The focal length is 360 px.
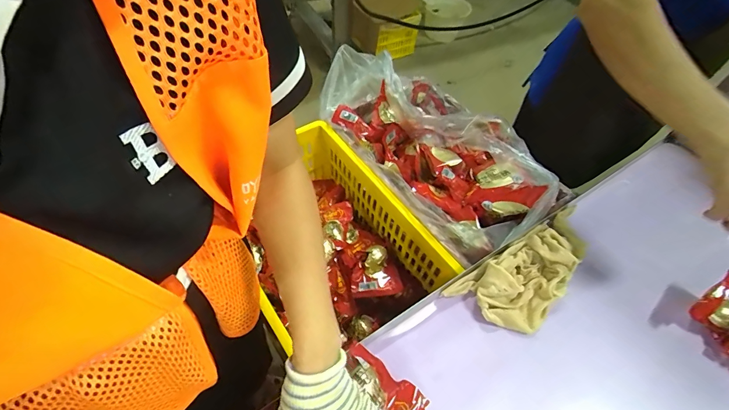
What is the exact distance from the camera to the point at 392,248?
29.84 inches

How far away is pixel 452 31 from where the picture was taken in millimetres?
2190

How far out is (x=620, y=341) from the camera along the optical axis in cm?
54.3

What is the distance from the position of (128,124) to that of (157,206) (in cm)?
5.4

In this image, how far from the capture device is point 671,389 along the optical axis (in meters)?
0.513

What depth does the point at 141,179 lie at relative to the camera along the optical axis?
205mm

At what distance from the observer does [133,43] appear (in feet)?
0.572

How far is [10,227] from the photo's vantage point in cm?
14.7

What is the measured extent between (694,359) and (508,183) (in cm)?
37.7

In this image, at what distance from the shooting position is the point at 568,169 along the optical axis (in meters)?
1.101

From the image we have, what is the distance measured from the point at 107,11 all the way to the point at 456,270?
1.808 ft

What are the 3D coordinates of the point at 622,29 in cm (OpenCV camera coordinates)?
(32.9, -22.3, 45.8)

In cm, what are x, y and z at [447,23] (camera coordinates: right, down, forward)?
(51.3, -112.6, 222.1)

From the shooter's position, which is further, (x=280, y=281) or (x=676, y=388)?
(x=676, y=388)

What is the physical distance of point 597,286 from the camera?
57.1cm

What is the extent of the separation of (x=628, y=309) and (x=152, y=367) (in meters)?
0.646

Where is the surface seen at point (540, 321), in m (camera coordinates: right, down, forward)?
(0.259, 0.172, 0.530)

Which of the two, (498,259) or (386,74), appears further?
(386,74)

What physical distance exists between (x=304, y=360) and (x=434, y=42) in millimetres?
2360

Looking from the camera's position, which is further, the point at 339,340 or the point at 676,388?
the point at 676,388

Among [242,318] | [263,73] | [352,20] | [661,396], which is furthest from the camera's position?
[352,20]

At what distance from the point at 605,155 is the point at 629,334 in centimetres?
56.8

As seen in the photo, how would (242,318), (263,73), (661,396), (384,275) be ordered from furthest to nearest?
(384,275), (661,396), (242,318), (263,73)
